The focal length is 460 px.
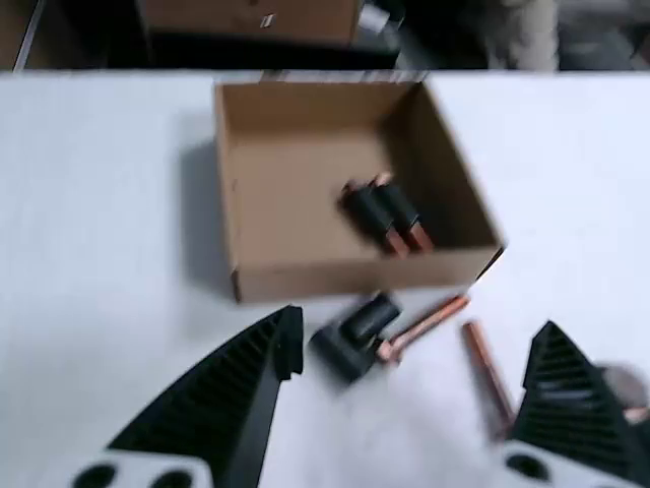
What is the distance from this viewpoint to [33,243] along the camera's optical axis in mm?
293

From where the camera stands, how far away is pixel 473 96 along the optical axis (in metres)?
0.429

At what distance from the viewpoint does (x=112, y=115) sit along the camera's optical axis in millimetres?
370

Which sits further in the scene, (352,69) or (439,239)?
(352,69)

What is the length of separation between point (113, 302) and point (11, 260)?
7.2cm

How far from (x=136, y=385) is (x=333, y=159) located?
0.705ft

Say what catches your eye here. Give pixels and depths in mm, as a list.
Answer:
- black sleeve (351, 331): 263 mm
- cardboard box (355, 277): 270 mm
- copper bolt (432, 317): 287 mm
- table (102, 203): 319 mm

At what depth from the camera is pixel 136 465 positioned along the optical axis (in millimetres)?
73

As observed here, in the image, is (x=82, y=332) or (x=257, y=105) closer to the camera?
(x=82, y=332)

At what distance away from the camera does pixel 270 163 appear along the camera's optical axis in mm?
356

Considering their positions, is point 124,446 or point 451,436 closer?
point 124,446

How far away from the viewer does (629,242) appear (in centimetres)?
34.5

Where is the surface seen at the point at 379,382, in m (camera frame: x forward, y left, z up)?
(0.265, -0.031, -0.080)

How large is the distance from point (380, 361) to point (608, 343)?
0.502 ft

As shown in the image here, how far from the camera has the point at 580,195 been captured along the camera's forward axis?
36.9cm

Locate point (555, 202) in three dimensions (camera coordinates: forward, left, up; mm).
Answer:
(362, -181, 32)

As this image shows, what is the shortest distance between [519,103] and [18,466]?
45.7 centimetres

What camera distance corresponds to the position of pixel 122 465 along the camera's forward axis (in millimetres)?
72
